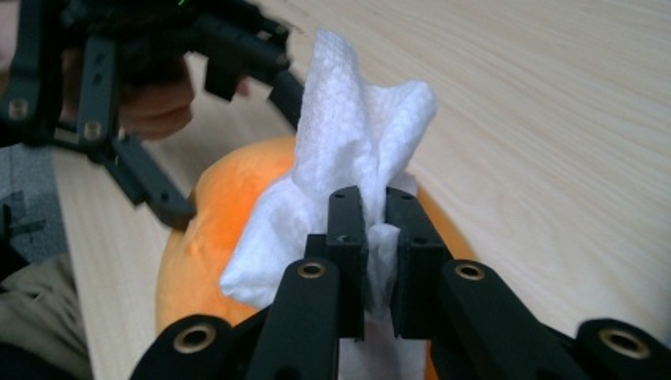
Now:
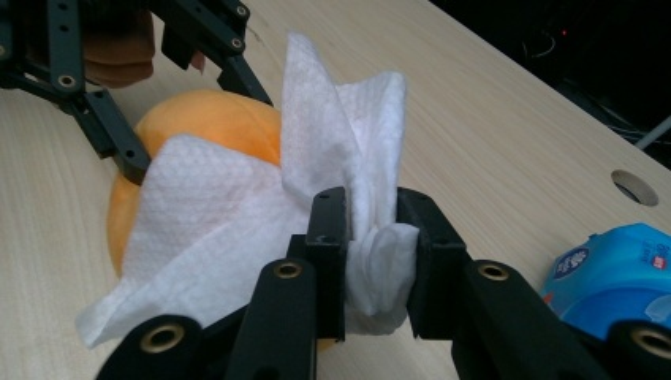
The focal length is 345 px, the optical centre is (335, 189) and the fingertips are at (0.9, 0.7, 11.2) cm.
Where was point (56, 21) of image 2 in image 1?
[90, 75]
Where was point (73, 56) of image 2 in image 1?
[103, 105]
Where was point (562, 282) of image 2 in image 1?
out of view
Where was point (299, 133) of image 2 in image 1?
[318, 128]
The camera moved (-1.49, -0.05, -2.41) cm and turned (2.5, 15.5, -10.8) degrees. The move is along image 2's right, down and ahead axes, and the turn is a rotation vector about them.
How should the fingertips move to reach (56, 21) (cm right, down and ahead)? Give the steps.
In image 1: (90, 75)
Lens distortion: small
Corrected for the turn = (90, 75) rotated by (-2.5, -15.5, 10.8) degrees = (-46, -2)
Shift in x = -46 - 56 = -102 px
Pixels from centre = -46 - 335 = -381 px
Depth = (focal length * move right - pixels from centre * move ahead) / shift = (345 * (-1.49) - (-381) * (-2.41)) / (-102) = (-514.05 - 918.21) / (-102) = -1432.26 / (-102) = 14.0 cm
Right of the camera = (x - centre x) * depth / focal length = (56 - 335) * 14.0 / 345 = -11.3 cm
Down from the camera = (y - centre y) * depth / focal length = (21 - 189) * 14.0 / 345 = -6.8 cm
From the fingertips = (right, down, depth) - fingertips = (-11.3, -6.8, 14.0) - (0.9, 0.7, 11.2) = (-12.2, -7.5, 2.8) cm
If I closed now, would that point be between the fingertips? no
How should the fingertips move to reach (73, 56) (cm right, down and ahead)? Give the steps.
In image 1: (103, 105)
Lens distortion: small
Corrected for the turn = (103, 105) rotated by (-2.5, -15.5, 10.8) degrees = (-35, 39)
Shift in x = -35 - 73 = -108 px
Pixels from centre = -35 - 335 = -370 px
Depth = (focal length * move right - pixels from centre * move ahead) / shift = (345 * (-1.49) - (-370) * (-2.41)) / (-108) = (-514.05 - 891.7) / (-108) = -1405.75 / (-108) = 13.0 cm
Right of the camera = (x - centre x) * depth / focal length = (73 - 335) * 13.0 / 345 = -9.9 cm
Down from the camera = (y - centre y) * depth / focal length = (56 - 189) * 13.0 / 345 = -5.0 cm
From the fingertips = (right, down, depth) - fingertips = (-9.9, -5.0, 13.0) - (0.9, 0.7, 11.2) = (-10.8, -5.7, 1.8) cm
If I closed now, would that point be between the fingertips? no
